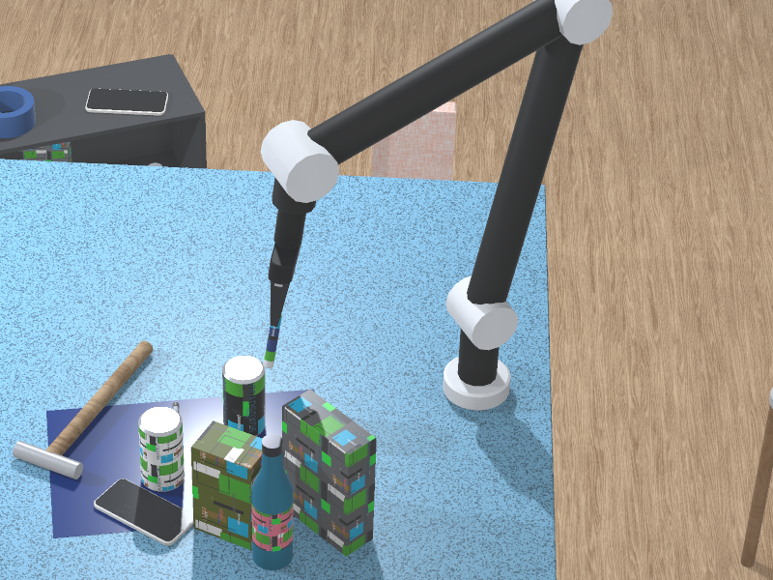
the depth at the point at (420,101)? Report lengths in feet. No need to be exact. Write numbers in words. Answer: ten feet
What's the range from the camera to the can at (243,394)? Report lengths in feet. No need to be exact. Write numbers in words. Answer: eleven feet
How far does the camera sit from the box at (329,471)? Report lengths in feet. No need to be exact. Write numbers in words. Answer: eleven feet
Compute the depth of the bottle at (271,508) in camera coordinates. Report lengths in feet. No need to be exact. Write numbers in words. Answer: ten feet
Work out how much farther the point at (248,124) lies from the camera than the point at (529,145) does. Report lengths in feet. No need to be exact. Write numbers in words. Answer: eight feet
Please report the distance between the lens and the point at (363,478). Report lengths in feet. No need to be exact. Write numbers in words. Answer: eleven feet
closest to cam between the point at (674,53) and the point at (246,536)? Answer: the point at (246,536)
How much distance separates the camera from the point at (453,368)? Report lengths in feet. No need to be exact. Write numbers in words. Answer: twelve feet
